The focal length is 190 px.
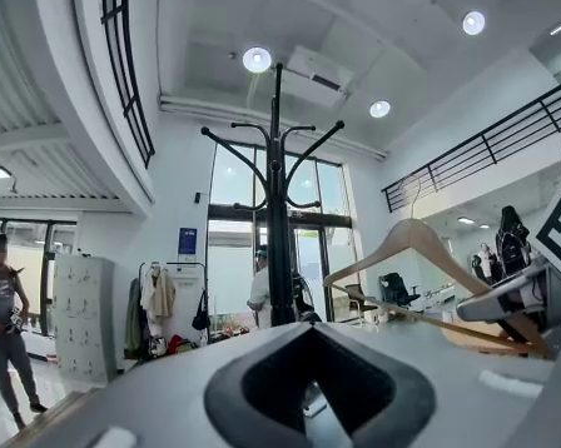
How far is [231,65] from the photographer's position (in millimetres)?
3535

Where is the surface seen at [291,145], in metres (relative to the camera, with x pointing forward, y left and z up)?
(4.691, -0.242, 2.030)

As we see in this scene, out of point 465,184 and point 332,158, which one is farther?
point 332,158

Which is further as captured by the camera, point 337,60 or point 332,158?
point 332,158

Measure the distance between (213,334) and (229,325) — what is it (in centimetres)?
32.7

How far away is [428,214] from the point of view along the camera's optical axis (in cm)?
357.0

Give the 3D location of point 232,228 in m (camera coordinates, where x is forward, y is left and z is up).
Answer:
(3.777, 0.966, -0.086)

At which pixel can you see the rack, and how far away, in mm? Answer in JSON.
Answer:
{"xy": [278, 222], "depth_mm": 460}

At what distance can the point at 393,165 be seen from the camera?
4672mm

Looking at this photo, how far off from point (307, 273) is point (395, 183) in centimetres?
340.4

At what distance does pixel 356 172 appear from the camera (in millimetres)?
4941

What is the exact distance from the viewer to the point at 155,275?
2591 millimetres

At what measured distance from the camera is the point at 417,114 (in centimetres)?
404.6

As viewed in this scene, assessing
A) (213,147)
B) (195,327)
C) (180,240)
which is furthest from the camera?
(213,147)

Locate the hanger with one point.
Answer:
(410, 232)

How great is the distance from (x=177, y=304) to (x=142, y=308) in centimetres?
55.6

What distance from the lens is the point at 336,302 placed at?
404.3cm

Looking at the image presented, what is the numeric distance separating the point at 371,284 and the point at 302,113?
4.773m

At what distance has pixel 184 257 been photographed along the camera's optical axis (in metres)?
3.103
